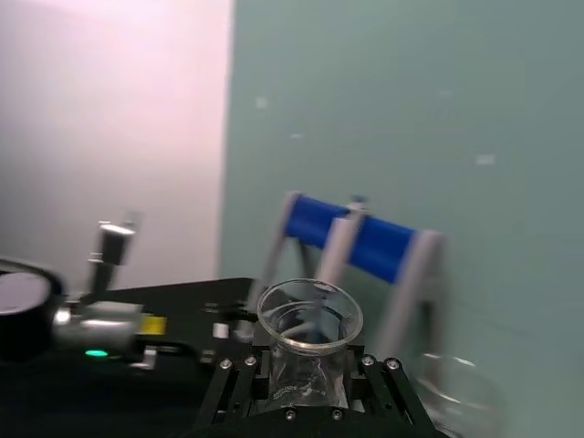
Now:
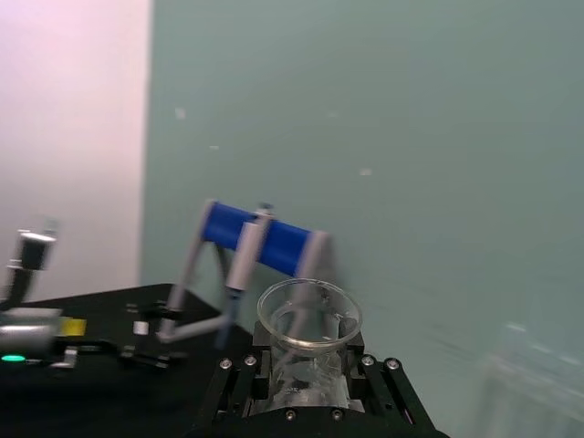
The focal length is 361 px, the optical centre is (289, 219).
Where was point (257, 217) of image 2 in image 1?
[349, 212]
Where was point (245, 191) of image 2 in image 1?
[330, 183]
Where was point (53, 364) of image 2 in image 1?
[133, 364]
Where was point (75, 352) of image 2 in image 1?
[154, 353]
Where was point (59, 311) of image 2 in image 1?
[140, 307]
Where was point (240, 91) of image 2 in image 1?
[326, 73]
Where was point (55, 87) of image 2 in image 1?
[143, 82]
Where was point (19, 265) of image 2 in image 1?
[100, 258]
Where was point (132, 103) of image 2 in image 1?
[214, 95]
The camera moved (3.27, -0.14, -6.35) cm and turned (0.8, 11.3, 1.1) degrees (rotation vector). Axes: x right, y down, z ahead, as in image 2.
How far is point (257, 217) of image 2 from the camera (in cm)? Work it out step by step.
Same point in image 1: (349, 212)
Lens distortion: small
Corrected for the turn = (349, 212) rotated by (-0.8, -11.3, -1.1) degrees = (277, 217)
Parallax in x = 277 − 257 = 20 px
Pixels from centre = 277 − 289 = -12 px
Depth = (focal length × move right − pixels from centre × move ahead) / parallax = (361 × 3.27 − (-12) × (-6.35)) / 20 = (1180.47 − 76.2) / 20 = 1104.27 / 20 = 55.2 cm
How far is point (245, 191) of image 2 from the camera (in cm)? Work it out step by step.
Same point in image 1: (330, 183)
Lens distortion: small
Corrected for the turn = (330, 183) rotated by (-0.8, -11.3, -1.1) degrees = (258, 188)
Parallax in x = 258 − 245 = 13 px
Pixels from centre = 258 − 289 = -31 px
Depth = (focal length × move right − pixels from centre × move ahead) / parallax = (361 × 3.27 − (-31) × (-6.35)) / 13 = (1180.47 − 196.85) / 13 = 983.62 / 13 = 75.7 cm
